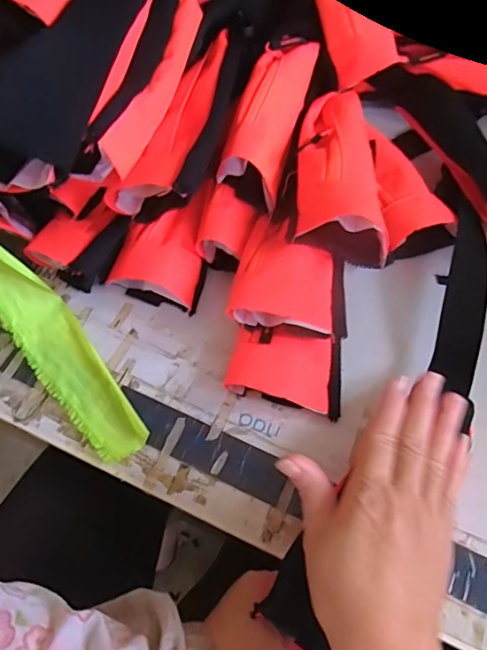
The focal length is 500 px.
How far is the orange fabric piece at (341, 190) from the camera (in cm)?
47.5
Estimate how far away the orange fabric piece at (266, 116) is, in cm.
50.2
